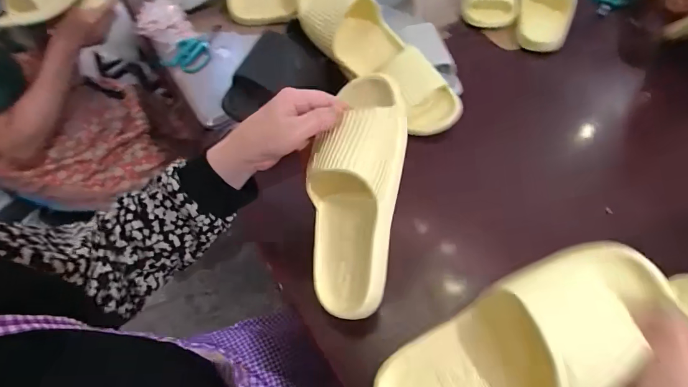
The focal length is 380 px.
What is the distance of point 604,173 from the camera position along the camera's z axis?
3.344 feet

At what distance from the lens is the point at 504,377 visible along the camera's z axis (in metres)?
0.343

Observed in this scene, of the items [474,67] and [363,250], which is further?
[474,67]

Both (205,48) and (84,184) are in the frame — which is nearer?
(205,48)

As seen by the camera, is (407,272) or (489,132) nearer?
(489,132)

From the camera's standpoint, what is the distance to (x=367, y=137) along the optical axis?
37.8 centimetres

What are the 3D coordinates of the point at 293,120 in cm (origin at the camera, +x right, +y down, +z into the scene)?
(-4.9, -7.2, 36.9)

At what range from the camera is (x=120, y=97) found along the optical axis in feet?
3.231

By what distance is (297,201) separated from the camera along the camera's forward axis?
54.0 centimetres

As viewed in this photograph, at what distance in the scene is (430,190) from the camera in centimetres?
117.4

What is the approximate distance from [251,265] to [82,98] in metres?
0.682

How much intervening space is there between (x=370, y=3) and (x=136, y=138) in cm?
67.4

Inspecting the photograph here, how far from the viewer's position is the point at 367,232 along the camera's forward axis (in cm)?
39.4

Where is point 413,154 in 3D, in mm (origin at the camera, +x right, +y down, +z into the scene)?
(205, -115, 1112)

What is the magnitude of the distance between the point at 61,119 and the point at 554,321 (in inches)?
41.45

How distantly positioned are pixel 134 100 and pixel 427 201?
882mm

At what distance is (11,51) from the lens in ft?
2.285

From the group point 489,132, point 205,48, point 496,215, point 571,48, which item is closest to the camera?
point 205,48

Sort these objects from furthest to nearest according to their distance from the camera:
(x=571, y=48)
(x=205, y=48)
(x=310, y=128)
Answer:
(x=571, y=48) → (x=205, y=48) → (x=310, y=128)

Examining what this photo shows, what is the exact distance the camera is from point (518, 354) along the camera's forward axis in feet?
1.129

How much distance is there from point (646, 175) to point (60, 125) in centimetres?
145.5

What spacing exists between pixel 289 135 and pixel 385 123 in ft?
0.312

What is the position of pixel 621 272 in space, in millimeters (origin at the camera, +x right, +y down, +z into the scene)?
(225, 64, 306)
